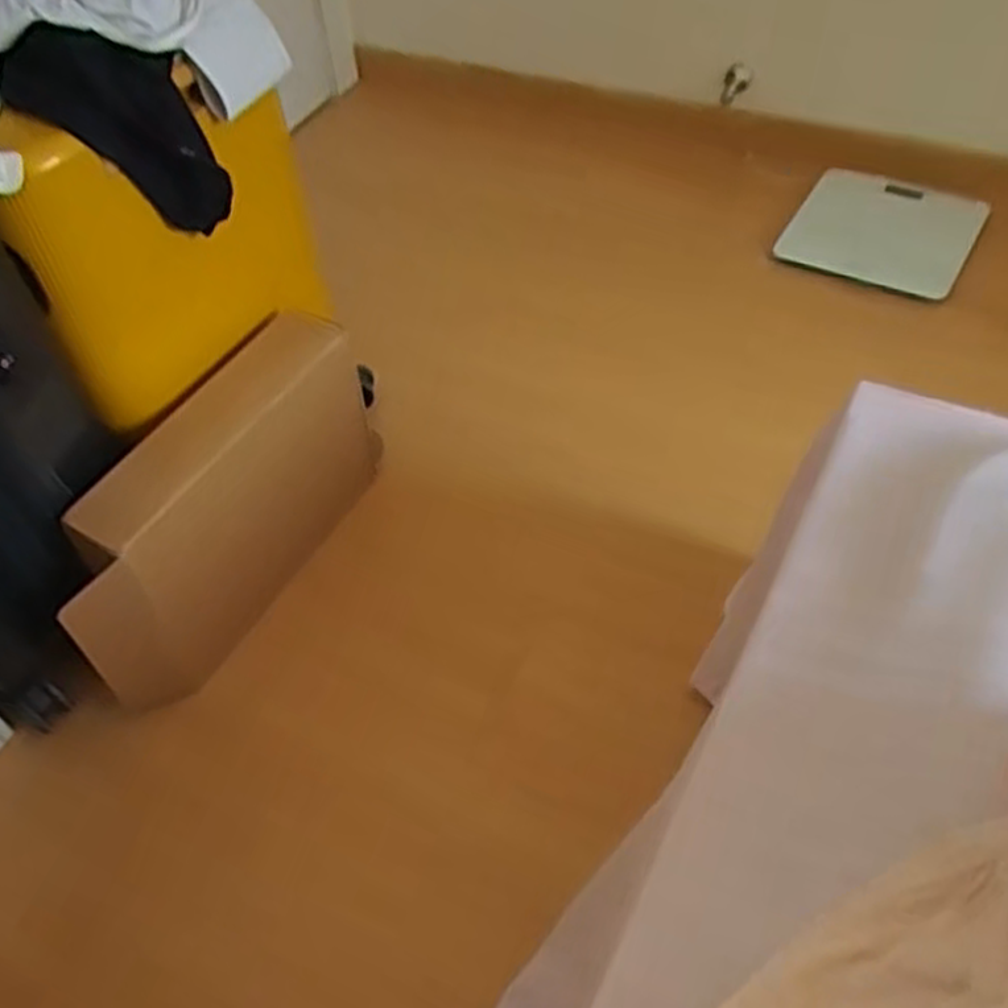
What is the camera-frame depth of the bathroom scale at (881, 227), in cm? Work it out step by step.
Edges: (797, 208), (970, 254)
True span across the line of sight ≈ 28.4 cm
Span in pixels = √((970 - 797)² + (254 - 208)²) = 179 px
Focal length ≈ 960 px
Depth = focal length · true span / span in pixels = 960 · 28.4 / 179 = 152.3 cm
